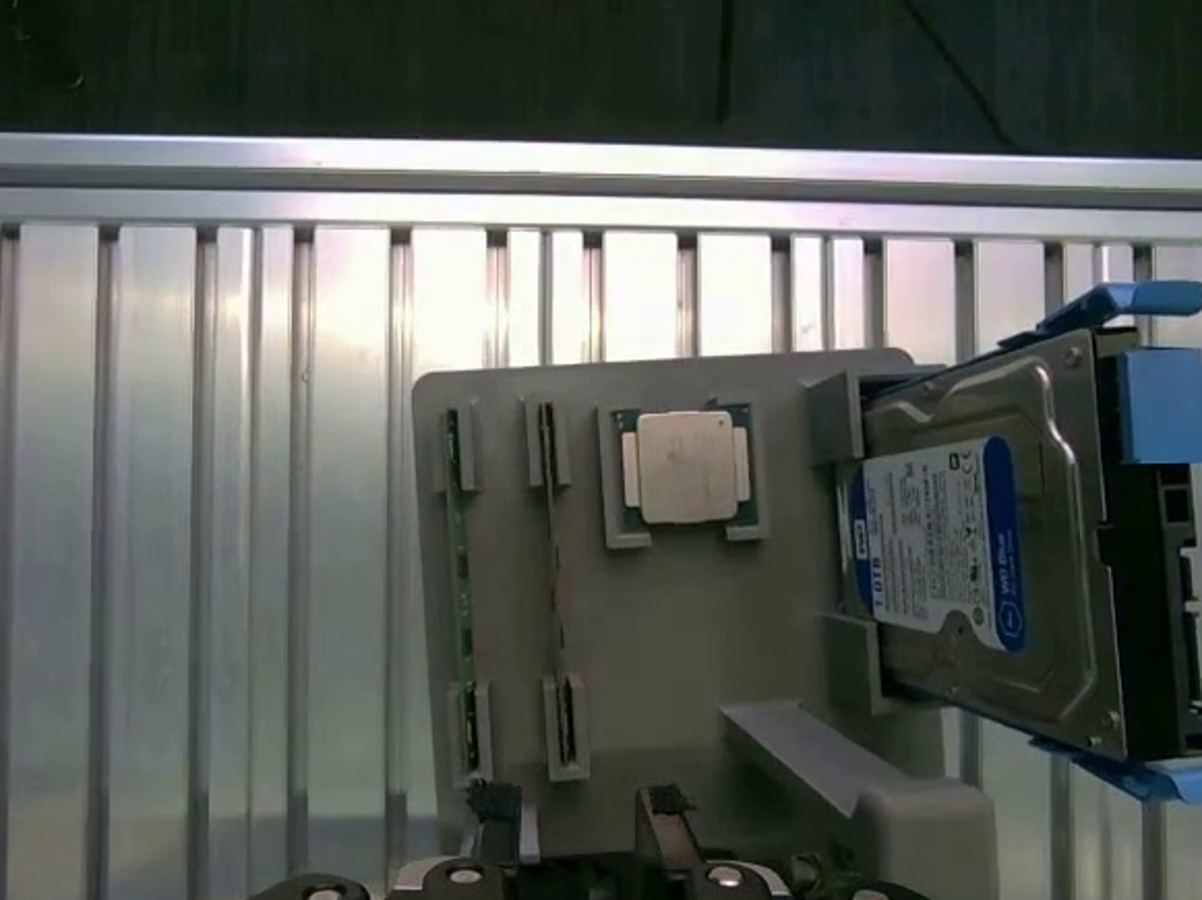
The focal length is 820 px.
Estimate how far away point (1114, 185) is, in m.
0.346
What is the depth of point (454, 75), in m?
1.164
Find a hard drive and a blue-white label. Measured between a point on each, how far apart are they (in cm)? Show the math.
Hard drive: at (1010, 543), depth ≈ 21.8 cm
Blue-white label: at (934, 512), depth ≈ 25.4 cm
Offset across the image ≈ 0.9 cm
Depth offset = 25.4 - 21.8 = 3.6 cm
Total distance = √(offset across the image² + depth offset²) = √(0.9² + 3.6²) = 3.7 cm
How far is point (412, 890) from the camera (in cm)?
10.2
